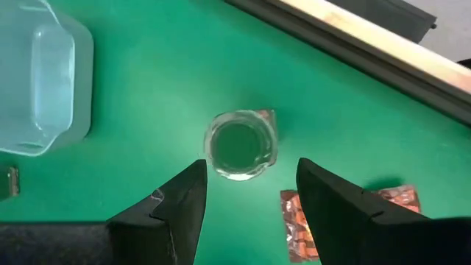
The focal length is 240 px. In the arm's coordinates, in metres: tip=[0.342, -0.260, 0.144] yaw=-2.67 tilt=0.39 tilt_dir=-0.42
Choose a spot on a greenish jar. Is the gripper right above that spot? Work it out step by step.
Greenish jar: at (241, 144)
Going straight down, the gripper lands at: (267, 158)
Error right in the picture ≈ -0.016 m
Error up in the picture ≈ 0.008 m
Picture right, in the arm's axes = (cos(yaw), sin(yaw)) = (cos(-2.67), sin(-2.67)) = (-0.891, -0.454)
Picture up, in the arm's axes = (-sin(yaw), cos(yaw)) = (0.454, -0.891)
Move = error right * picture right + error up * picture up = -0.016 * (-0.891, -0.454) + 0.008 * (0.454, -0.891) = (0.018, 0.000) m
Target = tip + move = (0.342, -0.260) + (0.018, 0.000) = (0.360, -0.260) m
Distance to move = sqrt(0.018^2 + 0.000^2) = 0.018 m
Lined up (within 0.02 m)? 0.018 < 0.02, so yes
